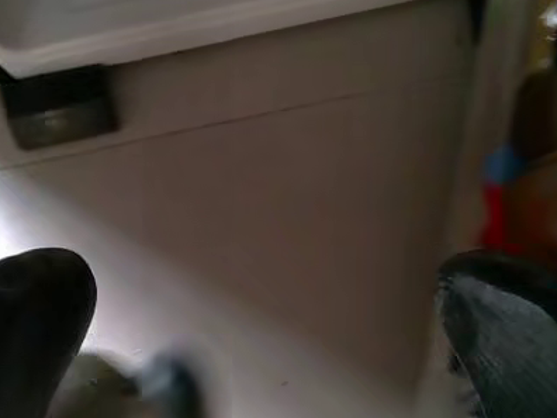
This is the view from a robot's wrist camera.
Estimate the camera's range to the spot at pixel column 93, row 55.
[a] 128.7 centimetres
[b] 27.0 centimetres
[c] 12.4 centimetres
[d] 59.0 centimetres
d
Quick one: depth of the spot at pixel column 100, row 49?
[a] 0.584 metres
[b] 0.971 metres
a
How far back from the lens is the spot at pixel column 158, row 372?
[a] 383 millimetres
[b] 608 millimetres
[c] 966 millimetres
b
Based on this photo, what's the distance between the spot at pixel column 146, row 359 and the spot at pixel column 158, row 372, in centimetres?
1.9 centimetres
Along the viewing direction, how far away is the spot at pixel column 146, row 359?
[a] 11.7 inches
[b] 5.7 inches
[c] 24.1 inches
c
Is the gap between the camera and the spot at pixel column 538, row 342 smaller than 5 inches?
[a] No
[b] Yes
b
